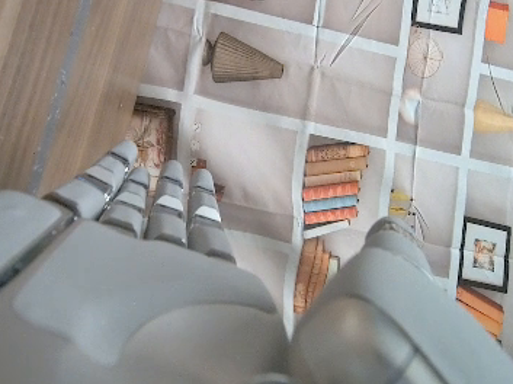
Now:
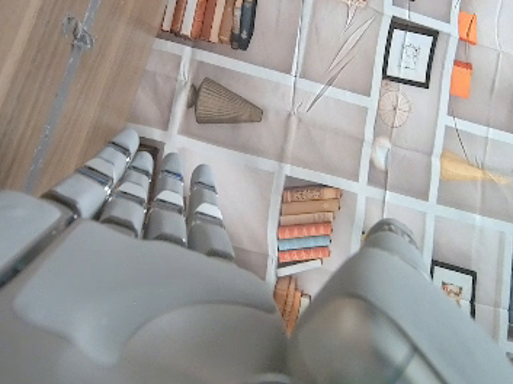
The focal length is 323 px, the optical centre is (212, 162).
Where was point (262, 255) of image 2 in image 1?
[287, 217]
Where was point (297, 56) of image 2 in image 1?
[319, 3]
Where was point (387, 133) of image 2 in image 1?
[417, 84]
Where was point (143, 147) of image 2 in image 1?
[158, 110]
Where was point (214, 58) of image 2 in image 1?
[230, 11]
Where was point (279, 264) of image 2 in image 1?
[305, 225]
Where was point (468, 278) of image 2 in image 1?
[502, 233]
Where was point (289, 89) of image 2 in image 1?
[311, 41]
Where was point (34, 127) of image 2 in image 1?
[49, 68]
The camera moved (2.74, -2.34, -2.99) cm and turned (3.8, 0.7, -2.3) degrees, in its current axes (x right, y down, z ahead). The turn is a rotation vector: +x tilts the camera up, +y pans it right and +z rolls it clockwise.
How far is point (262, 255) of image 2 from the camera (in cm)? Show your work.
Match in image 1: (287, 217)
Lens distortion: small, but non-square pixels can throw off triangulation
Depth ≈ 54.9 cm
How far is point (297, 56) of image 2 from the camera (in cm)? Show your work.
Match in image 1: (319, 3)
Lens distortion: small, but non-square pixels can throw off triangulation
Depth ≈ 59.7 cm
